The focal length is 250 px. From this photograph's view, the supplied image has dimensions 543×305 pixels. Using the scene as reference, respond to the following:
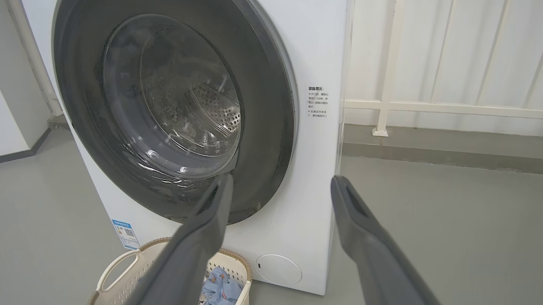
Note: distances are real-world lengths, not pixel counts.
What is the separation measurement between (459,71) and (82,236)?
151.0 cm

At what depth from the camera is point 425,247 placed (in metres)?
0.697

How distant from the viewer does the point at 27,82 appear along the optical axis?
138.1 centimetres

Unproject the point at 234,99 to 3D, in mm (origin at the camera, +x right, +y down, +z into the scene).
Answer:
(-64, -90, 427)

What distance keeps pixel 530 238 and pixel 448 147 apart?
451 mm

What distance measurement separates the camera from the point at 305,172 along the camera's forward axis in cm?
42.6

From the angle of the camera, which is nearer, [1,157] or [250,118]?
[250,118]

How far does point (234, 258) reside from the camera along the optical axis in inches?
21.47

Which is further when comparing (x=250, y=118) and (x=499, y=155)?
(x=499, y=155)

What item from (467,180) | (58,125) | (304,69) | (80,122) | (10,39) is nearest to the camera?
(304,69)

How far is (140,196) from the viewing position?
53.6cm

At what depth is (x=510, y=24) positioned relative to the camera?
0.860 metres

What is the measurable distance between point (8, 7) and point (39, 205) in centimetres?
122.1

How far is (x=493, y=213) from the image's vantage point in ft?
2.611

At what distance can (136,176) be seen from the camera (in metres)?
0.522

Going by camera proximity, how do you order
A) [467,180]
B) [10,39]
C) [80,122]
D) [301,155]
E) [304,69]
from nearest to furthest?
[304,69] < [301,155] < [80,122] < [467,180] < [10,39]

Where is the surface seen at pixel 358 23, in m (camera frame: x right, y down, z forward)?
(0.354, -0.528, 0.990)

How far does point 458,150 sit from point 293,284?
0.918 meters

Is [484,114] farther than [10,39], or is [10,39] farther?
[10,39]

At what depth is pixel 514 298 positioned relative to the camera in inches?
21.55

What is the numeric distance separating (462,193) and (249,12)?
99.7 cm

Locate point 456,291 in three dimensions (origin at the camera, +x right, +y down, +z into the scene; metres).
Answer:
(0.433, 0.326, 0.578)

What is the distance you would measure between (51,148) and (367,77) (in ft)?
5.845
